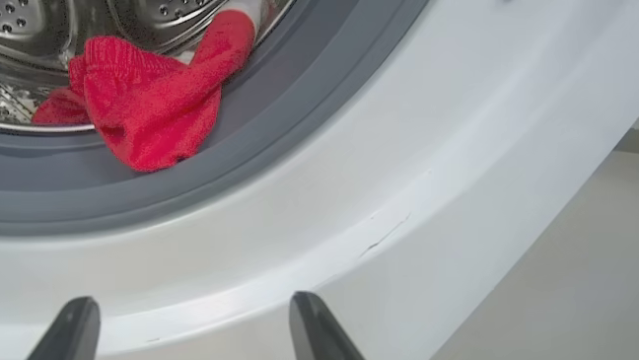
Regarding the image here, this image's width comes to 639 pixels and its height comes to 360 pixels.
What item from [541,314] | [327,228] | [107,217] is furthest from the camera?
[541,314]

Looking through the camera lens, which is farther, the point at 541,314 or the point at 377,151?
the point at 541,314

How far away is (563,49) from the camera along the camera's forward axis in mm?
245

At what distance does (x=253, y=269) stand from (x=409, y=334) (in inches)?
5.39

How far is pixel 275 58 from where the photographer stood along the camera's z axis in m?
0.24

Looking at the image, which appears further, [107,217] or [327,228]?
[327,228]

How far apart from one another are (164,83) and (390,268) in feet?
0.53

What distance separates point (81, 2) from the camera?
48.3 centimetres

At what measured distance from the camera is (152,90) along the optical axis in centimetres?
22.3

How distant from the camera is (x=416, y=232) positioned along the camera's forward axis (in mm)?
275

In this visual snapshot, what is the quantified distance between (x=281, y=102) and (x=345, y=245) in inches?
3.74

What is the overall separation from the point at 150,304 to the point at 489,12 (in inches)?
8.58

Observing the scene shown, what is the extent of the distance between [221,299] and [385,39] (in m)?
0.16

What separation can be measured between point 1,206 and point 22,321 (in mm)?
81

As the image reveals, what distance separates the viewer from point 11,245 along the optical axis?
0.686 ft

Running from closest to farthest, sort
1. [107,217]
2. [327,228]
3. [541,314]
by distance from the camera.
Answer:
1. [107,217]
2. [327,228]
3. [541,314]

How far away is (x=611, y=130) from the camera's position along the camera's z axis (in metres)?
0.28

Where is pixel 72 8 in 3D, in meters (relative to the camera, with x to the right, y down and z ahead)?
(-0.251, -0.179, 0.484)

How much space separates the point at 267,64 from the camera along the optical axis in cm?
23.9

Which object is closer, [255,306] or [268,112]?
[268,112]

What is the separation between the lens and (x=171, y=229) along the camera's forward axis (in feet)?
0.79

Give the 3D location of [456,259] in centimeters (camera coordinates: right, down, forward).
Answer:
(7.9, 4.9, 30.4)

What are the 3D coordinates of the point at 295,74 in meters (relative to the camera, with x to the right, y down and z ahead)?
(-0.011, -0.045, 0.219)
